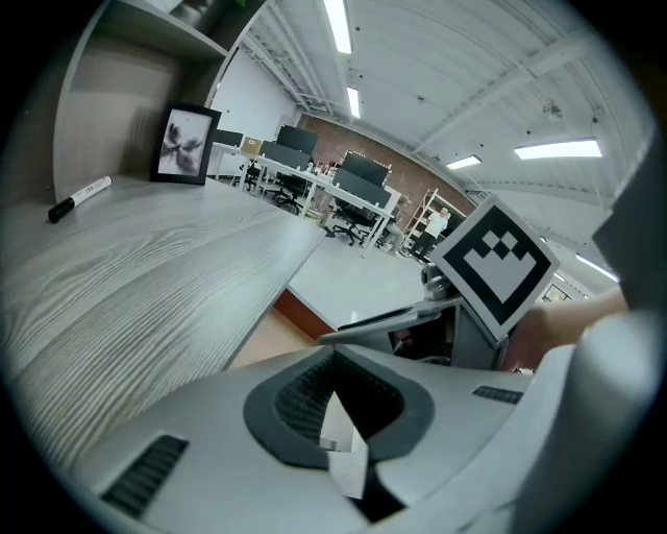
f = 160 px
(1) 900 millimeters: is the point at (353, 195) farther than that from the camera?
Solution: Yes.
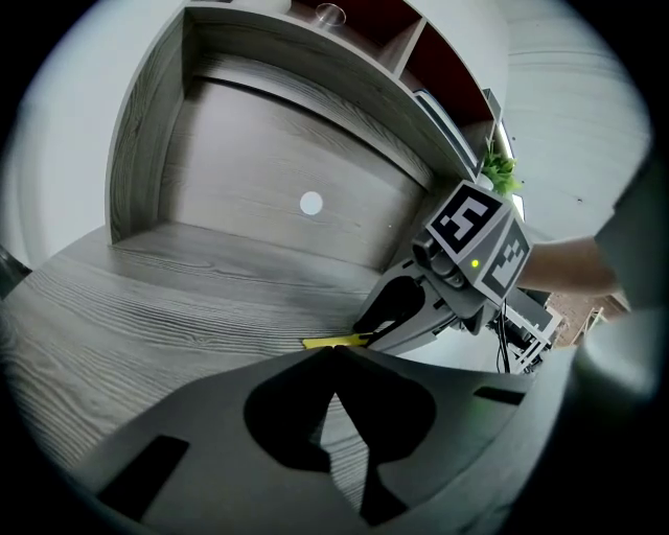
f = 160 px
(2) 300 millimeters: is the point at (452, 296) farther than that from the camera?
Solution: No.
